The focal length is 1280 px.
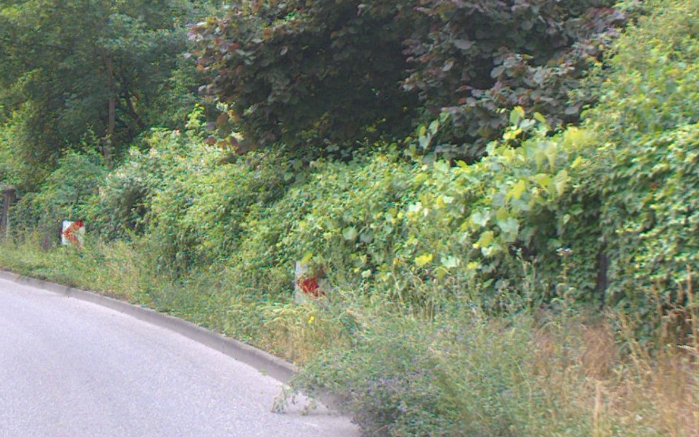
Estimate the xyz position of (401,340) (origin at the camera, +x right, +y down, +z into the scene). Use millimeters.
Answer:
(364, 831, 9225)

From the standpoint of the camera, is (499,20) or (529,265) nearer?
(529,265)

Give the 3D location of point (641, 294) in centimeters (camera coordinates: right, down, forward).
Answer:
(182, 45, 827)

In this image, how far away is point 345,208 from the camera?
13895 mm

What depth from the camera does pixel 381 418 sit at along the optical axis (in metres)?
9.12

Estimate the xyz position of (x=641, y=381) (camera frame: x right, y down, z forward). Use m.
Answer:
(1.56, 0.83, 7.10)

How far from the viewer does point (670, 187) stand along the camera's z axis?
848 centimetres

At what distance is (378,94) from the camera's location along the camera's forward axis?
661 inches

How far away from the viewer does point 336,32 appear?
16.7 meters

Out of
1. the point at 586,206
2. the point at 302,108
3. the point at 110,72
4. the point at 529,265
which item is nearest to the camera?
the point at 586,206

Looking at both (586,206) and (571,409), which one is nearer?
(571,409)

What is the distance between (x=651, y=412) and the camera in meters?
6.85

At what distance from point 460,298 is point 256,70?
24.1 feet

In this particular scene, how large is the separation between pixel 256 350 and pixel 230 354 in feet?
2.32

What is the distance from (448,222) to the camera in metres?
10.5

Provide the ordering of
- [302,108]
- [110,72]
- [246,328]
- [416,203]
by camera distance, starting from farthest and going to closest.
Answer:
1. [110,72]
2. [302,108]
3. [246,328]
4. [416,203]

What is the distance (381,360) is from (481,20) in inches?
197

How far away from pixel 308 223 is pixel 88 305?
27.4 feet

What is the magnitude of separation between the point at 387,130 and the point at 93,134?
15.2 m

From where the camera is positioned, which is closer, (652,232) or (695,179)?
(695,179)

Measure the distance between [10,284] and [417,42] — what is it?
15.3 meters

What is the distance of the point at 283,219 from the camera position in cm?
1588

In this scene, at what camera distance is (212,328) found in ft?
52.8
